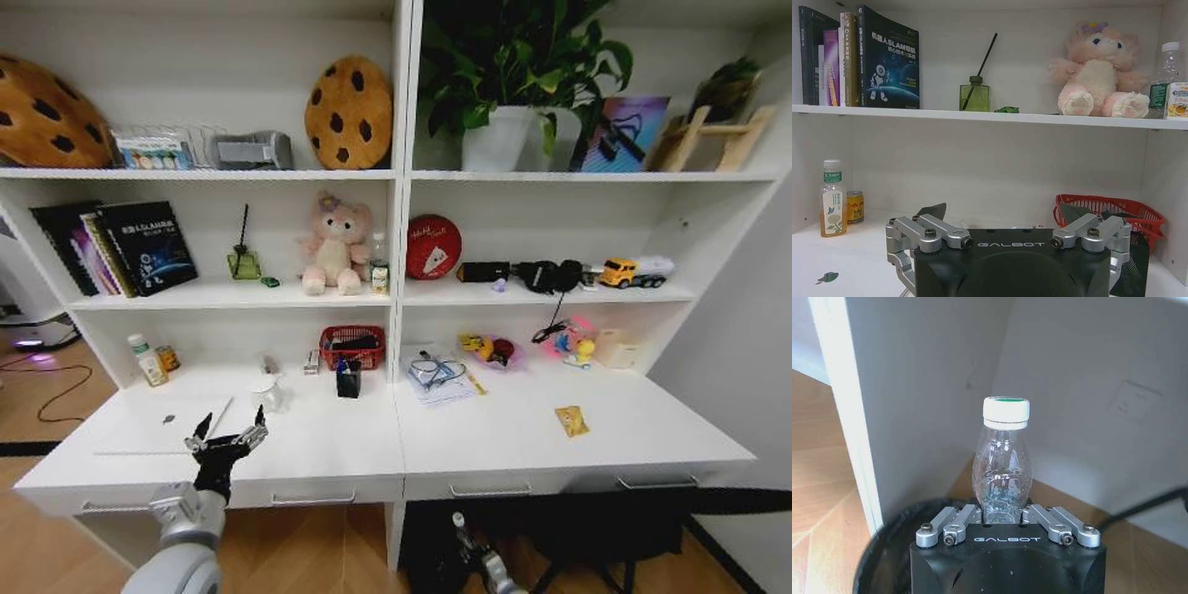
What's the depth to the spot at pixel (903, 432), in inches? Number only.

13.9

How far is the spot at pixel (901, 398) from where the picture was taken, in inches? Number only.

12.3

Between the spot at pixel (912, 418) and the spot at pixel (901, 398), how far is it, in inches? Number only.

2.0

